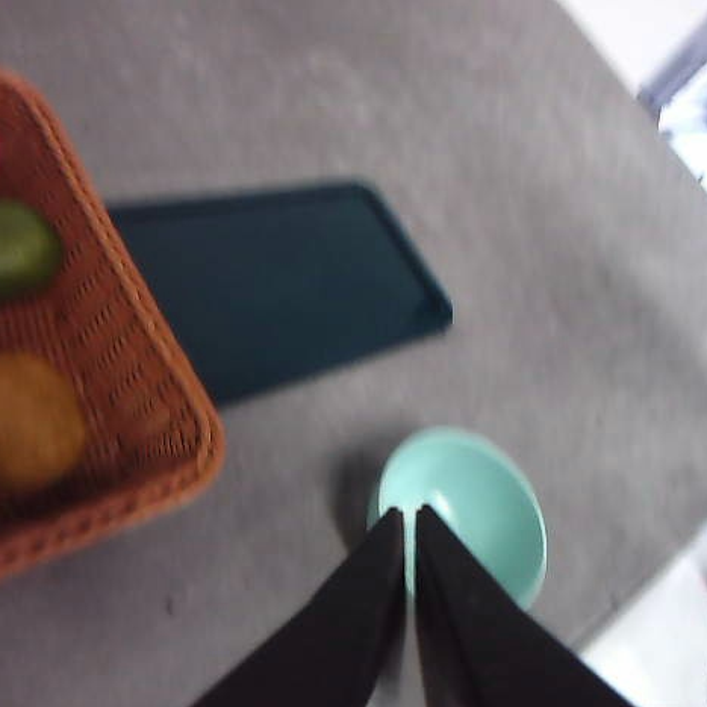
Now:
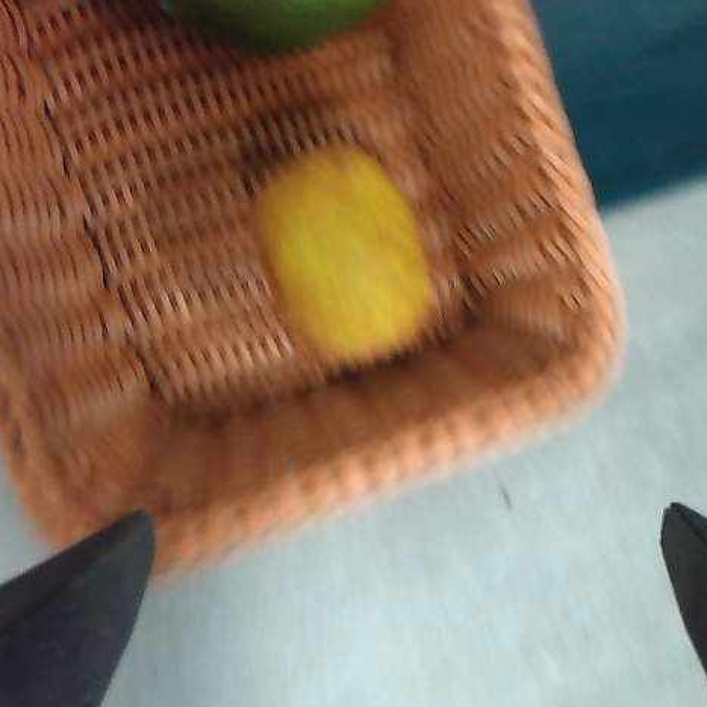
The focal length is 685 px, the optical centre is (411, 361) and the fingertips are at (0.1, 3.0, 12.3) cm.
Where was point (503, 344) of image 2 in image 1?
[144, 471]
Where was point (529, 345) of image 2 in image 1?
[161, 466]
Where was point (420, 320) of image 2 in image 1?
[76, 452]
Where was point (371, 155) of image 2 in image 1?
[40, 359]
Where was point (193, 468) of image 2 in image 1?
out of view
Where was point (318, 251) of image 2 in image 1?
out of view
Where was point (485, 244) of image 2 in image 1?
[129, 416]
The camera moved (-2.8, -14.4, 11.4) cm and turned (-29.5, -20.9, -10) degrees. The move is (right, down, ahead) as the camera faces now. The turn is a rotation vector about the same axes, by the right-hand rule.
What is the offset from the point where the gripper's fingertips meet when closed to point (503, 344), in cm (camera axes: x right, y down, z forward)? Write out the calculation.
Same point in image 1: (144, 471)
Lens distortion: small
Corrected for the turn = (144, 471) rotated by (29.5, 20.9, 10) degrees = (419, 82)
Shift in y = 82 - 344 = -262 px
Pixels from centre = 82 - 361 = -279 px
Depth = (focal length * move down - pixels from centre * move ahead) / shift = (685 * (-14.4) - (-279) * 11.4) / (-262) = (-9864 - (-3180.6)) / (-262) = -6683.4 / (-262) = 25.5 cm
Right of the camera = (x - centre x) * depth / focal length = (503 - 411) * 25.5 / 685 = 3.4 cm
Down from the camera = (y - centre y) * depth / focal length = (344 - 361) * 25.5 / 685 = -0.6 cm
From the fingertips = (right, down, depth) - fingertips = (3.4, -0.6, 25.5) - (0.1, 3.0, 12.3) = (3.3, -3.6, 13.2) cm
If I closed now, would that point be between the fingertips? no
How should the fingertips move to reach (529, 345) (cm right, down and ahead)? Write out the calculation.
Same point in image 1: (161, 466)
Lens distortion: small
Corrected for the turn = (161, 466) rotated by (29.5, 20.9, 10) degrees = (435, 79)
Shift in y = 79 - 345 = -266 px
Pixels from centre = 79 - 361 = -282 px
Depth = (focal length * move down - pixels from centre * move ahead) / shift = (685 * (-14.4) - (-282) * 11.4) / (-266) = (-9864 - (-3214.8)) / (-266) = -6649.2 / (-266) = 25.0 cm
Right of the camera = (x - centre x) * depth / focal length = (529 - 411) * 25.0 / 685 = 4.3 cm
Down from the camera = (y - centre y) * depth / focal length = (345 - 361) * 25.0 / 685 = -0.6 cm
From the fingertips = (right, down, depth) - fingertips = (4.3, -0.6, 25.0) - (0.1, 3.0, 12.3) = (4.2, -3.6, 12.7) cm
If I closed now, would that point be between the fingertips? no
